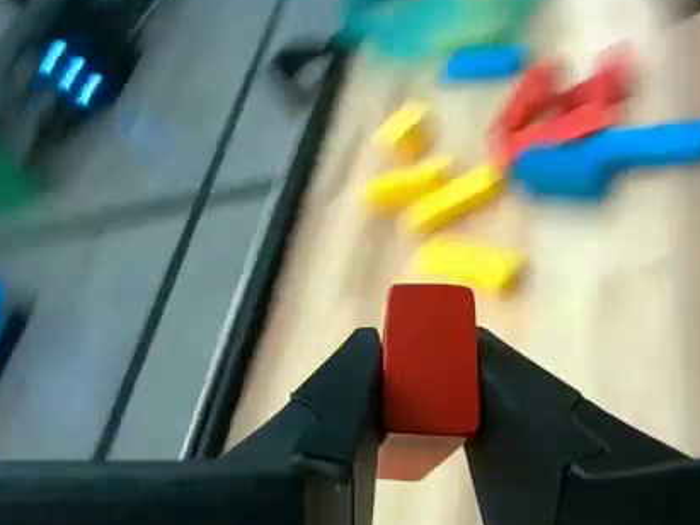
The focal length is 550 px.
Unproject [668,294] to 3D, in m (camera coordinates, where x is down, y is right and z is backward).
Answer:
(0.019, 0.192, -0.324)

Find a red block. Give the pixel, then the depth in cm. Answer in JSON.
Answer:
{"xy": [430, 357], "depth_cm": 8.9}

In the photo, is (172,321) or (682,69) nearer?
(682,69)

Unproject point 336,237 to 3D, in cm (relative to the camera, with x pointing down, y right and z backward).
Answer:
(-2.3, -1.2, -50.0)

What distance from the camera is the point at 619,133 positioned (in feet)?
1.245

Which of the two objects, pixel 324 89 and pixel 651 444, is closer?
pixel 651 444

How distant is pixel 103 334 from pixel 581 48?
80.56 inches

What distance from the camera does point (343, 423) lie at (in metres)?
0.067

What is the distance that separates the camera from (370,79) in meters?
0.604

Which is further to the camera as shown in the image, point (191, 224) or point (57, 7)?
point (57, 7)

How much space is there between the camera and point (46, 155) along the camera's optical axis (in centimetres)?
335.9

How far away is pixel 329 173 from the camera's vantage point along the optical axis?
55.6 centimetres

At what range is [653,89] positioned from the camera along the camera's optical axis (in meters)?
0.405

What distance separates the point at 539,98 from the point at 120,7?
13.329 ft

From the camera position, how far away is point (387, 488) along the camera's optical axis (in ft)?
1.162

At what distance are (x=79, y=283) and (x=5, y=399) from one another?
523 millimetres

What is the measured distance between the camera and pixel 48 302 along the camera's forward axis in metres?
2.426

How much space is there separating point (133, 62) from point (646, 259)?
3.642m
